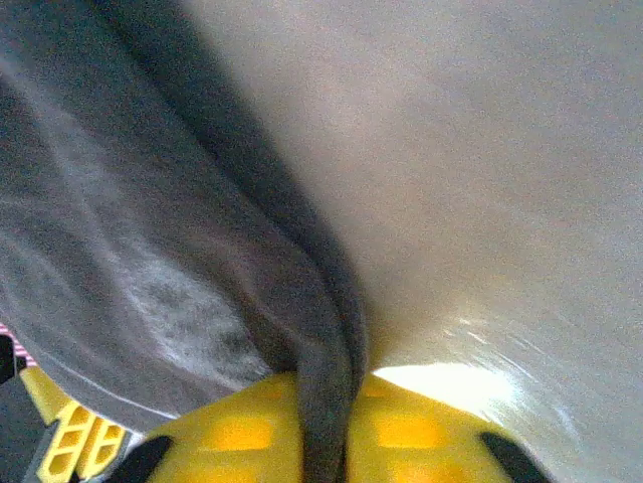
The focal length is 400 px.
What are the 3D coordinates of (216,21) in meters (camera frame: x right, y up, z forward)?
(-0.012, 0.026, 0.046)

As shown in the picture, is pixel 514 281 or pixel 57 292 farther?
pixel 57 292

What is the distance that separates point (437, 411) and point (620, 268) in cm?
4.0

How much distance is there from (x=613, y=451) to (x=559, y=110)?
0.193 ft

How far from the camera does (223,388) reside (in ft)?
0.319

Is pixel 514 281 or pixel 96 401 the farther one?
pixel 96 401

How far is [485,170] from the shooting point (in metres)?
0.041

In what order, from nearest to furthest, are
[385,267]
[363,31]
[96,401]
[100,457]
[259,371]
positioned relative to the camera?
[363,31], [385,267], [259,371], [96,401], [100,457]

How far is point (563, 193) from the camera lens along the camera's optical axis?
3.9cm

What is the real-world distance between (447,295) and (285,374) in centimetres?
4.2

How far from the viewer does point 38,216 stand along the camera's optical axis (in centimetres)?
9.6

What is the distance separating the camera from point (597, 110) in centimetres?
3.3

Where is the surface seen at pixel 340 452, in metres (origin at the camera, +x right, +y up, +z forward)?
(0.004, -0.038, 0.072)

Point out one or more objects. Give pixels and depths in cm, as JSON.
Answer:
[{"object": "cloth", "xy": [151, 232], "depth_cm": 7.7}]

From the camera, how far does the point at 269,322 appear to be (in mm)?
77

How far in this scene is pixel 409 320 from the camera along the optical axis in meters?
0.066

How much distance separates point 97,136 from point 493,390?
81 millimetres

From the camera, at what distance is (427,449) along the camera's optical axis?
0.058 meters
